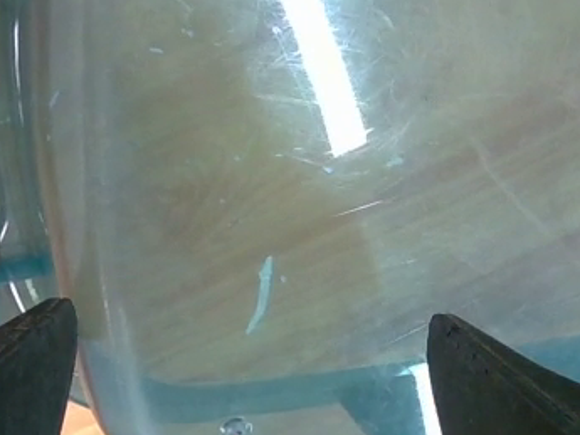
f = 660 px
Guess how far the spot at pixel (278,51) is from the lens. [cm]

Roughly 22.0 cm from the viewpoint.

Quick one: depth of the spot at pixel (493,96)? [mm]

252 mm from the camera.

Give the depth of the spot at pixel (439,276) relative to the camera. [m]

That's 0.277 m.

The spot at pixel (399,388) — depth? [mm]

It's 283 mm away.

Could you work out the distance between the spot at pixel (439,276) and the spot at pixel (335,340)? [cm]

Close to 5.1 cm.

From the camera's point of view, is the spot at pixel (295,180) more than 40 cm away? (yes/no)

no

